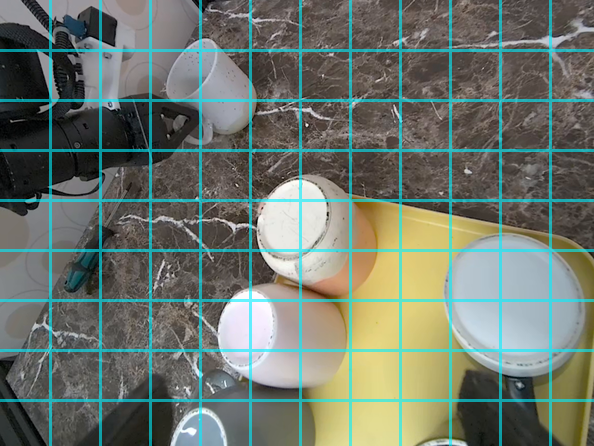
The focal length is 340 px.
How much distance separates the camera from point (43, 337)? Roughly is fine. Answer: Approx. 57 centimetres
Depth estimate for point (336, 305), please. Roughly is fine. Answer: Approx. 34 centimetres
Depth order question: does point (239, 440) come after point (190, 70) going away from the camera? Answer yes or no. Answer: No
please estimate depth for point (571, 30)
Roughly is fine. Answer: Approx. 31 centimetres
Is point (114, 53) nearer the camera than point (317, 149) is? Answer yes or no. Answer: Yes
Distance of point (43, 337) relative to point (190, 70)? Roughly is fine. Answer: Approx. 45 centimetres
